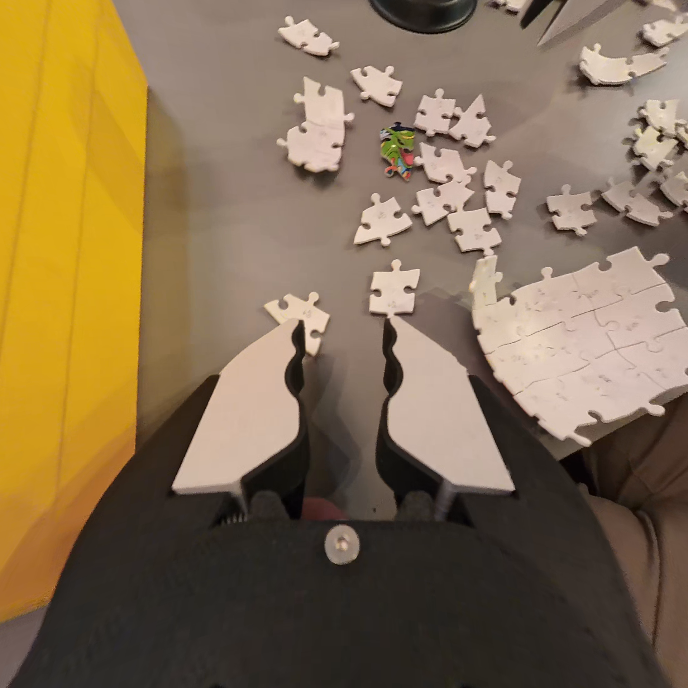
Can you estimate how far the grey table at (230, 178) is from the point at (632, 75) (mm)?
319 mm
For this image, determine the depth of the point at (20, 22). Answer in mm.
96 mm
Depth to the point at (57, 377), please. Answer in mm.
99 mm
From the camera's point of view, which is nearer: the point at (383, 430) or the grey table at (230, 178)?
the point at (383, 430)
